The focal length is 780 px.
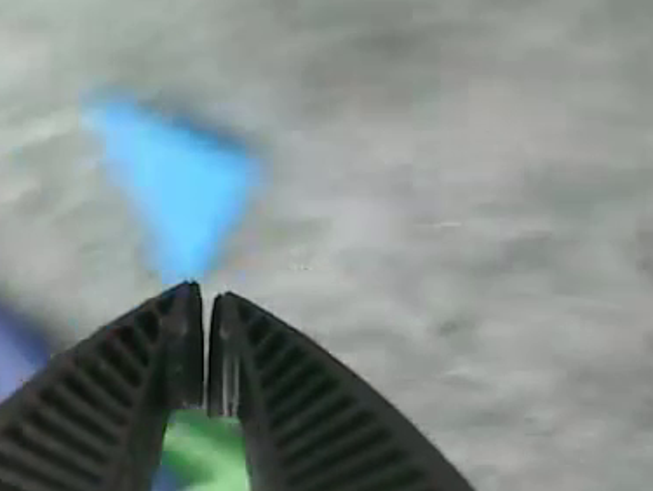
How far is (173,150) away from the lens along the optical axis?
0.485 feet

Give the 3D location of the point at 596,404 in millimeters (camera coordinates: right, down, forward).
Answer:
(58, 34, 179)

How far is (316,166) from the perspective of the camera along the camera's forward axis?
15.8 cm

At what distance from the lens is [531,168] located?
15.9 centimetres

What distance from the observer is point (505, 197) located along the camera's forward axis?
0.161m

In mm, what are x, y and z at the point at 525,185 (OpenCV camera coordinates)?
(40, -12, 160)

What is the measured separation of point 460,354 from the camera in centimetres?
17.4

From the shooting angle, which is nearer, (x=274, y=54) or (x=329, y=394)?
(x=329, y=394)

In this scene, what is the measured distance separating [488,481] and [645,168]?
3.08 inches

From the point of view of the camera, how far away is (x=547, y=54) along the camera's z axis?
150 mm

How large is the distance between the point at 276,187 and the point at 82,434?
7.8 cm

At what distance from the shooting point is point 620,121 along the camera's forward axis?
0.509ft

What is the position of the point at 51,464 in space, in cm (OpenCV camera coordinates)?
(-3.1, 2.4, 8.8)

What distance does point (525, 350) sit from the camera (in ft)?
0.570

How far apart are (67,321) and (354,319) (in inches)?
2.48

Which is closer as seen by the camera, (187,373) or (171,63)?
(187,373)

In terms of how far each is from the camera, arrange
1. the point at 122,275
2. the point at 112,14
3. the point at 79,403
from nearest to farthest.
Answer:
the point at 79,403
the point at 112,14
the point at 122,275

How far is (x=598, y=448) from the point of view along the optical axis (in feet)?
0.600

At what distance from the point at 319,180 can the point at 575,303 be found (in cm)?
5.9

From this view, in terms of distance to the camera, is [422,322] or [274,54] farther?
[422,322]

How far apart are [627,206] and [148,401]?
10.5 cm

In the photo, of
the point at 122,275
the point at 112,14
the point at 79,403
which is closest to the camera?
the point at 79,403

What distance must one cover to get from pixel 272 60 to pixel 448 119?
3.6 centimetres
